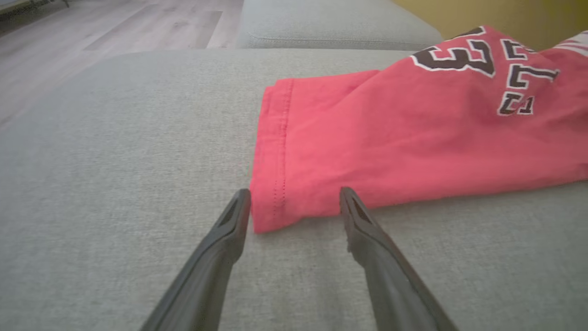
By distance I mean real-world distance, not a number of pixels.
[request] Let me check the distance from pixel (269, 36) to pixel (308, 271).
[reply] 53.4 centimeters
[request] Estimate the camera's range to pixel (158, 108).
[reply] 21.4 centimeters
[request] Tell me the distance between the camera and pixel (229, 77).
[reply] 25.9 centimeters
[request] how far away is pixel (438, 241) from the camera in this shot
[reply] 13.7 centimeters
